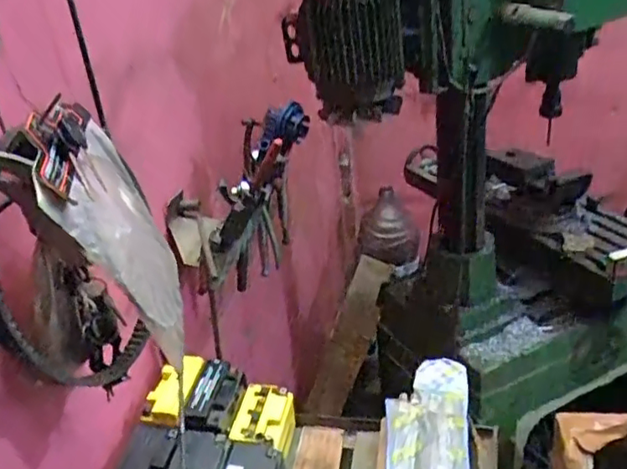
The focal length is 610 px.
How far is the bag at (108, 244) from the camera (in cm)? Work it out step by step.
Edge pixels: (32, 112), (181, 369)
True size ≈ 30.1 cm
Apparent size = √((181 - 32)² + (369 - 112)²) = 297 px
Distance from the camera = focal length × true size / apparent size = 610 × 30.1 / 297 = 61.8 cm
